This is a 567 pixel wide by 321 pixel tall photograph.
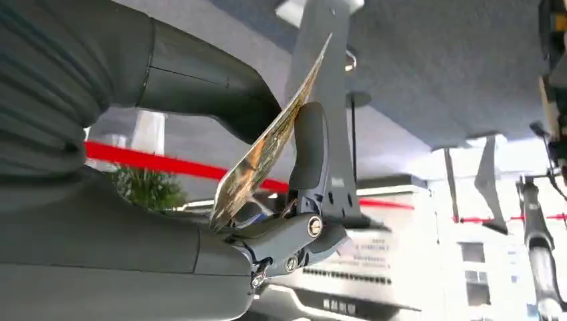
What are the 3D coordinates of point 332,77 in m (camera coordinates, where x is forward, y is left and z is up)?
(1.222, -0.205, 0.361)

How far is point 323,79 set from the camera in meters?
1.183

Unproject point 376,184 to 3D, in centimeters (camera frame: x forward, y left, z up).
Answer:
(549.0, -174.6, -42.4)

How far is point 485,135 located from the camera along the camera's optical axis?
10.169ft

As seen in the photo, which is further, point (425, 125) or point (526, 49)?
point (425, 125)

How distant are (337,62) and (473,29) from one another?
2.804 feet

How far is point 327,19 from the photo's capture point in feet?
4.094

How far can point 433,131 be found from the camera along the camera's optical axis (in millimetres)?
3035

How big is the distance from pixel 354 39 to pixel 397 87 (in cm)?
70.9

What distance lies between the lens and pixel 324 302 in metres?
5.573

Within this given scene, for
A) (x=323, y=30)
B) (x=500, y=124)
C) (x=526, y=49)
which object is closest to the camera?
(x=323, y=30)

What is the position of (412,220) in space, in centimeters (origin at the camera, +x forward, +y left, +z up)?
(494.9, -219.9, -99.3)

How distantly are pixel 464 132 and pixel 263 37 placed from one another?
8.075ft

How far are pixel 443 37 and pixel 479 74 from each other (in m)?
0.576

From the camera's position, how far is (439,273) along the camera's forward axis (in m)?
5.064

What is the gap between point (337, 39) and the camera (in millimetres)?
1274

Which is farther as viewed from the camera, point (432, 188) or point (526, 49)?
point (432, 188)

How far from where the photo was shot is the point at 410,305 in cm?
468.5

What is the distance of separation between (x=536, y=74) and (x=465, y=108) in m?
0.574

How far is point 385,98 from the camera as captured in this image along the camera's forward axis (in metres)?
2.337

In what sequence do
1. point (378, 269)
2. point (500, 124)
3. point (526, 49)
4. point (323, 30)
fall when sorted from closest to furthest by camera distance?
point (323, 30) → point (526, 49) → point (500, 124) → point (378, 269)

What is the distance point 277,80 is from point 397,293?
14.410 feet

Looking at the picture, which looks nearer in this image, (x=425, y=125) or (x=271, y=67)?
(x=271, y=67)
